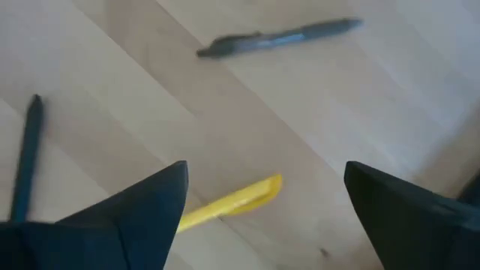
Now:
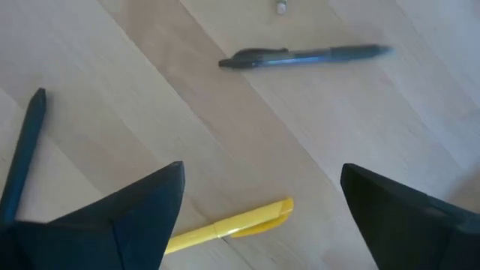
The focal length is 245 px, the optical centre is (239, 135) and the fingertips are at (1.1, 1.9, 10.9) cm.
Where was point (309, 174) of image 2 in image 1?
[295, 150]
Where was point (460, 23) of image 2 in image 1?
out of view
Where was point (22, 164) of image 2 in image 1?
[26, 166]
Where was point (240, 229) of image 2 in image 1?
[234, 208]
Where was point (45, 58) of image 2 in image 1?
[37, 66]
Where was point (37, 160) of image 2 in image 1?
[40, 161]
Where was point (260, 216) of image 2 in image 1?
[251, 194]
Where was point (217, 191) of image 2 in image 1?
[209, 175]
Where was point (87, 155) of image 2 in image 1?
[86, 153]
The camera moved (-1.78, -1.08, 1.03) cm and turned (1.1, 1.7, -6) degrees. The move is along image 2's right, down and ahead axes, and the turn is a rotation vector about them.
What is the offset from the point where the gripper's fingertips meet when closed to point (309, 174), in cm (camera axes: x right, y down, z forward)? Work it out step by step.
Match in image 1: (295, 150)
Lens distortion: small
With the camera's turn undone = (295, 150) rotated by (-1.1, -1.7, 6) degrees = (285, 160)
Disparity in x = 285 − 309 = -24 px
Pixels from centre = 285 − 239 = 46 px
Depth = (focal length × move right − pixels from centre × move ahead) / disparity = (245 × (-1.78) − 46 × 1.03) / (-24) = (-436.1 − 47.38) / (-24) = -483.48 / (-24) = 20.1 cm
Right of the camera = (x − centre x) × depth / focal length = (309 − 239) × 20.1 / 245 = 5.7 cm
Down from the camera = (y − centre y) × depth / focal length = (174 − 135) × 20.1 / 245 = 3.2 cm
From the fingertips = (right, down, depth) − fingertips = (5.7, 3.2, 20.1) − (1.1, 1.9, 10.9) = (4.6, 1.3, 9.2) cm
Between the fingers? no
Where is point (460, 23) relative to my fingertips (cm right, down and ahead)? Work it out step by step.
Match in image 1: out of view, so can't triangulate
Depth ≈ 21.8 cm
Right of the camera ≈ 19.9 cm
Down from the camera ≈ -10.1 cm
From the fingertips = (right, down, depth) − fingertips = (19.9, -10.1, 21.8) − (1.1, 1.9, 10.9) = (18.8, -12.0, 10.9) cm
Between the fingers? no
